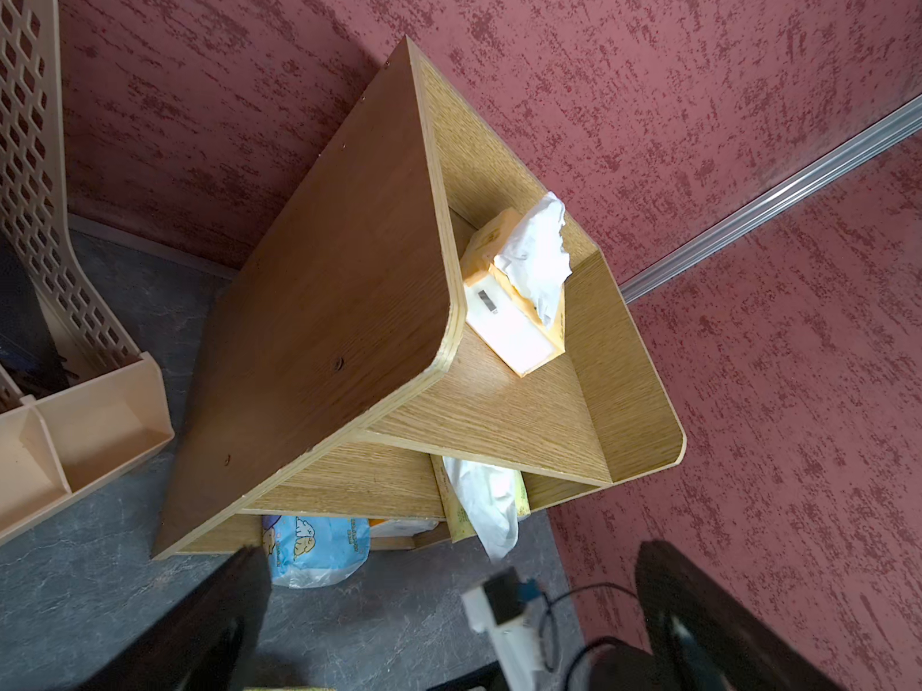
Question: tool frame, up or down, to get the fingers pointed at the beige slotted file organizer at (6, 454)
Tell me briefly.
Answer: Go down.

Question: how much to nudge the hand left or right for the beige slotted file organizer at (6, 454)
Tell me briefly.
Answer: Just about 34.9 cm to the left.

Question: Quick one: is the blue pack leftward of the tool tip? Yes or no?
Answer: Yes.

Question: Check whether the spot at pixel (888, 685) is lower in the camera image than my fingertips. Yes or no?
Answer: Yes.

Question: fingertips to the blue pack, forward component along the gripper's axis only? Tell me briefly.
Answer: That'd be 21.2 cm.

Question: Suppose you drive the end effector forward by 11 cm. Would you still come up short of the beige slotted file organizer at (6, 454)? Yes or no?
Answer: Yes.

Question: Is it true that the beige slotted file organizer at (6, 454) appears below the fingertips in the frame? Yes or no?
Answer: No.

